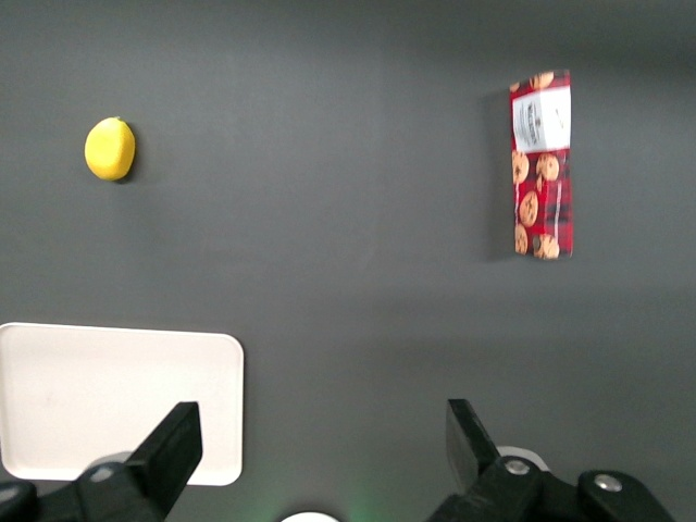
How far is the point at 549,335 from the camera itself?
66.3 centimetres

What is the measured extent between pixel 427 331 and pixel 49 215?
1.919 ft

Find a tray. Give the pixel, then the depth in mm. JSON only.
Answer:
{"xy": [110, 397], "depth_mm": 652}

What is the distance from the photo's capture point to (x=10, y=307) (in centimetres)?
62.9

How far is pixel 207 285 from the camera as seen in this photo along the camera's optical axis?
0.63 meters

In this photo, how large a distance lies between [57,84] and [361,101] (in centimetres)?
42.0

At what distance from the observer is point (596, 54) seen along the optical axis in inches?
23.36

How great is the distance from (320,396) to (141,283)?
0.32m

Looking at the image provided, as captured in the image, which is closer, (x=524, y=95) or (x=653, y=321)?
(x=524, y=95)

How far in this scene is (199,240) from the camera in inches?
24.42

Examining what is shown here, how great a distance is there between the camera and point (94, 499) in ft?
0.31

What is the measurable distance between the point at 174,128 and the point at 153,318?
281 mm

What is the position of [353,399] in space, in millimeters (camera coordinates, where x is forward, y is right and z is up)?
(670, 5, -211)

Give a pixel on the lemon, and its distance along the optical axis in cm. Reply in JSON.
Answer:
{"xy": [110, 148], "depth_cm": 55.9}

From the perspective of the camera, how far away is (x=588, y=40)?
1.935ft

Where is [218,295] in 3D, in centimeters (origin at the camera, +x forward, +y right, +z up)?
(63.5, -20.1, -4.3)

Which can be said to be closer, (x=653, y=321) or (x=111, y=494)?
(x=111, y=494)

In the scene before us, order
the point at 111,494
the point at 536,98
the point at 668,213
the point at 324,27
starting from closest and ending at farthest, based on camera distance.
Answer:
1. the point at 111,494
2. the point at 536,98
3. the point at 324,27
4. the point at 668,213

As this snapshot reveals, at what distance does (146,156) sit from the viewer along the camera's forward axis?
1.957 ft
